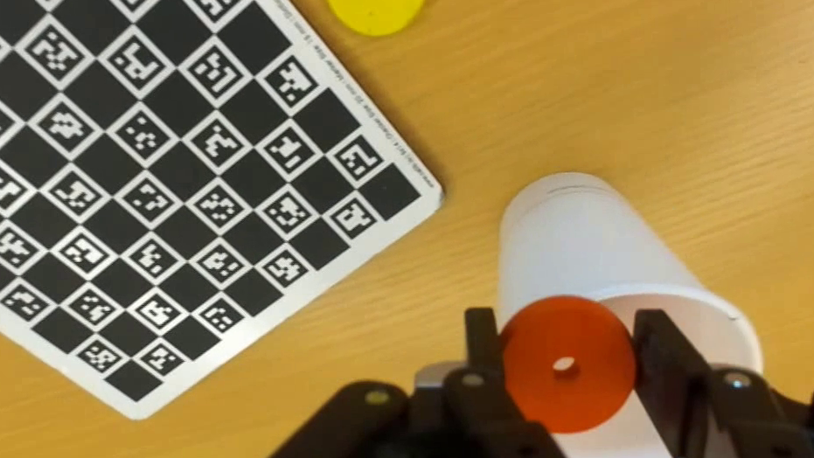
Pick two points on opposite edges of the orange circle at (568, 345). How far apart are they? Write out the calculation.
True size ≈ 3.8 cm
Edge pixels: (565, 295), (574, 433)
Apparent size = √((574 − 565)² + (433 − 295)²) = 138 px
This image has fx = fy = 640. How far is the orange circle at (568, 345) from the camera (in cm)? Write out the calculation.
Distance from the camera = focal length × true size / apparent size = 640 × 3.8 / 138 = 17.6 cm
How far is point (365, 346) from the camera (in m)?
0.334
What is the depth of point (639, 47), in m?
0.257
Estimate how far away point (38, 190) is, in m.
0.261
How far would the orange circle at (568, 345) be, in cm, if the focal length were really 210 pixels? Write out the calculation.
Distance from the camera = focal length × true size / apparent size = 210 × 3.8 / 138 = 5.8 cm
